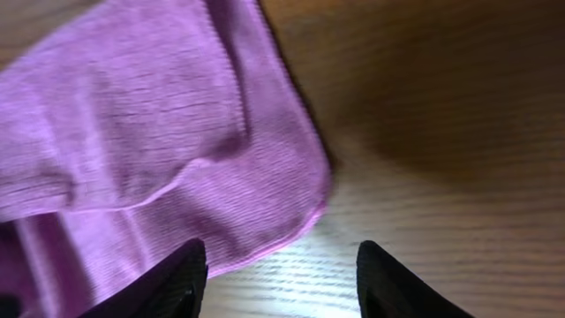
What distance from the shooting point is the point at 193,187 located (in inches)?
6.76

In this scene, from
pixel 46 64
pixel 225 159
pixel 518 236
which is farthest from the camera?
pixel 46 64

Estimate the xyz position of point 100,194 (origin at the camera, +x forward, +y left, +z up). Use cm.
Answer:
(18.5, 11.7, -2.4)

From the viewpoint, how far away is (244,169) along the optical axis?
16.0 centimetres

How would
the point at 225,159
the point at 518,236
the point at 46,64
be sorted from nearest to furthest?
the point at 518,236 < the point at 225,159 < the point at 46,64

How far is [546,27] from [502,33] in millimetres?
14

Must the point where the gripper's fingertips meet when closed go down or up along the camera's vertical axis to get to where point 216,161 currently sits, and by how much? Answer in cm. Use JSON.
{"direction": "up", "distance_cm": 3.3}

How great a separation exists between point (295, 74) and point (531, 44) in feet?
0.321

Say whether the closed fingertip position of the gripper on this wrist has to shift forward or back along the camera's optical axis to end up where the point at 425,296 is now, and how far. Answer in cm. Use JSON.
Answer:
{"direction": "back", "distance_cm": 3.5}

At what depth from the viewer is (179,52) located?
162 millimetres

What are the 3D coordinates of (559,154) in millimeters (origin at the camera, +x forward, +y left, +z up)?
(113, -111, 1)

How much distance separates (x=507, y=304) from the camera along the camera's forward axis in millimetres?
124

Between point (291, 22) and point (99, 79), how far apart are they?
128mm

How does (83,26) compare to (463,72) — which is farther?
(83,26)

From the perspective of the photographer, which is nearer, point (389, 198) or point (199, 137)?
point (389, 198)

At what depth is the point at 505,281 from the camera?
0.123 metres

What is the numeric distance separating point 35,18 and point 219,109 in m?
0.169

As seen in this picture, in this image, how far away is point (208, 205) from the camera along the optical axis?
0.170m

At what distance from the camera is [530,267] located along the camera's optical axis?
0.120m

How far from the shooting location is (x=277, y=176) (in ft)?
0.505

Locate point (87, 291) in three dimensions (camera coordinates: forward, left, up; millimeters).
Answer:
(206, 139, -97)

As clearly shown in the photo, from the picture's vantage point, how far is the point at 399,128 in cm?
13.2

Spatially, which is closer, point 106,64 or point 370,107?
point 370,107

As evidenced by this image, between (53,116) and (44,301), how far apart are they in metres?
0.135

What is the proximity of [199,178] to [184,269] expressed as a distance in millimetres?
99

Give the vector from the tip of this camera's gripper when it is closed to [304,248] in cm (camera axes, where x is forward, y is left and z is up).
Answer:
(5.9, -1.3, -1.4)

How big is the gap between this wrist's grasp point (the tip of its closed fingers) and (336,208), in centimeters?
5.9
